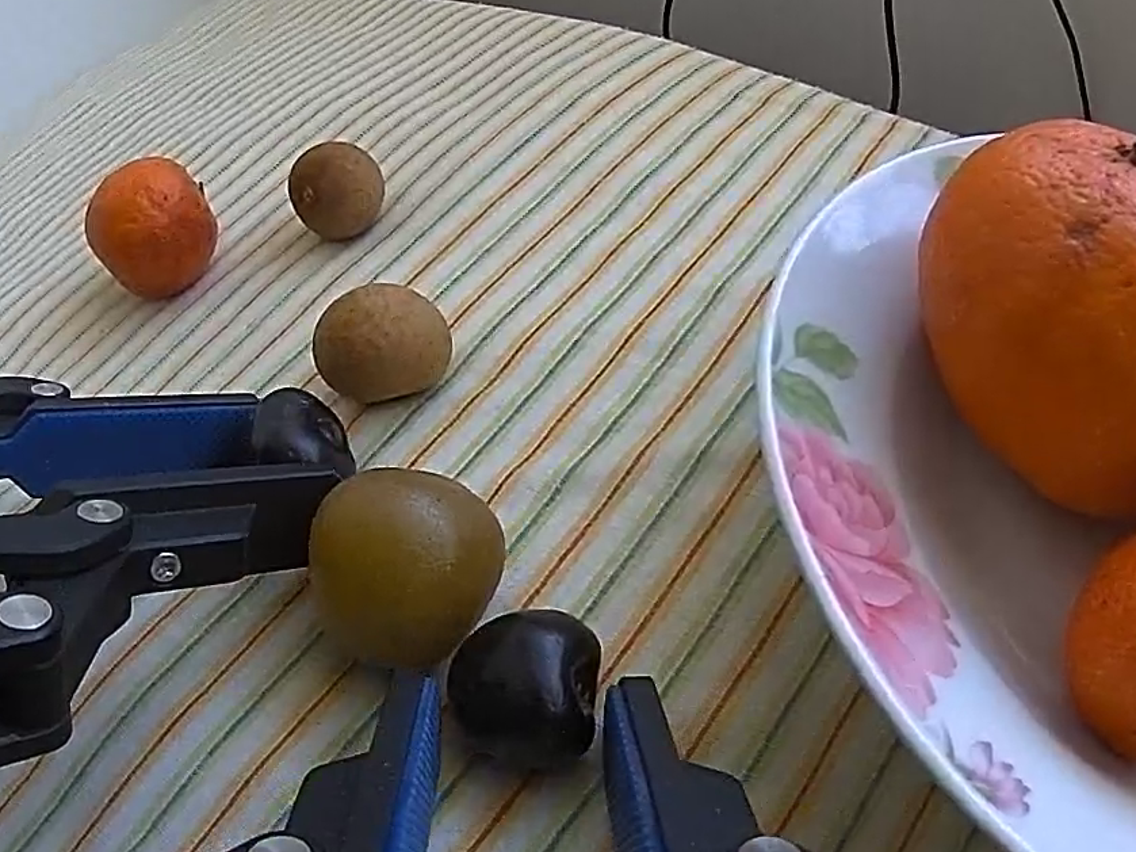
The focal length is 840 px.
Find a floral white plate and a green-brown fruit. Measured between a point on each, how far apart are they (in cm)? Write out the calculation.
Floral white plate: at (968, 645), depth ≈ 10.5 cm
Green-brown fruit: at (405, 553), depth ≈ 12.4 cm
Offset in the image plane ≈ 8.2 cm
Depth offset = 12.4 − 10.5 = 1.9 cm
Total distance = √(offset in the image plane² + depth offset²) = √(8.2² + 1.9²) = 8.4 cm
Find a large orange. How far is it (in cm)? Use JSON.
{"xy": [1104, 302], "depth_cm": 9.3}
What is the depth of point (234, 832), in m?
0.122
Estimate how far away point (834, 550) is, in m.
0.105
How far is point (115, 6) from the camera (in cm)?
34.3
